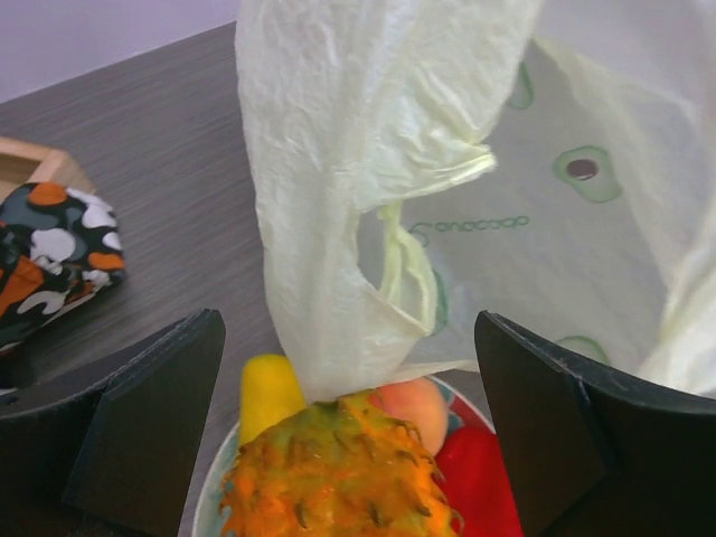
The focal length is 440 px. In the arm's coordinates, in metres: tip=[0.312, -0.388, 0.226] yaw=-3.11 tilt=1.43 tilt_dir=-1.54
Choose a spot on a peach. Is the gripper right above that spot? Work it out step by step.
Peach: pixel (416, 402)
Where the gripper would land: (344, 381)
Error right in the image ≈ 0.045 m
Error up in the image ≈ 0.008 m (as if seen from straight overhead; perspective puts the point's pixel below the landing spot)
Image right, in the arm's axes = (cos(yaw), sin(yaw)) = (cos(-3.11), sin(-3.11)) = (-1.000, -0.032)
Image up, in the arm's axes = (-sin(yaw), cos(yaw)) = (0.032, -1.000)
Move = error right * image right + error up * image up = 0.045 * (-1.000, -0.032) + 0.008 * (0.032, -1.000) = (-0.045, -0.009) m
Goal = tip + move = (0.312, -0.388) + (-0.045, -0.009) = (0.267, -0.397) m
Distance to move = sqrt((-0.045)^2 + (-0.009)^2) = 0.046 m
Lined up (within 0.02 m)? 0.046 >= 0.02, so no
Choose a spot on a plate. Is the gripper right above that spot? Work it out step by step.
Plate: pixel (463, 413)
Where the gripper would land: (344, 381)
Error right in the image ≈ 0.087 m
Error up in the image ≈ 0.012 m (as if seen from straight overhead; perspective puts the point's pixel below the landing spot)
Image right, in the arm's axes = (cos(yaw), sin(yaw)) = (cos(-3.11), sin(-3.11)) = (-1.000, -0.032)
Image up, in the arm's axes = (-sin(yaw), cos(yaw)) = (0.032, -1.000)
Move = error right * image right + error up * image up = 0.087 * (-1.000, -0.032) + 0.012 * (0.032, -1.000) = (-0.087, -0.015) m
Goal = tip + move = (0.312, -0.388) + (-0.087, -0.015) = (0.225, -0.403) m
Distance to move = sqrt((-0.087)^2 + (-0.015)^2) = 0.088 m
Lined up (within 0.02 m)? 0.088 >= 0.02, so no
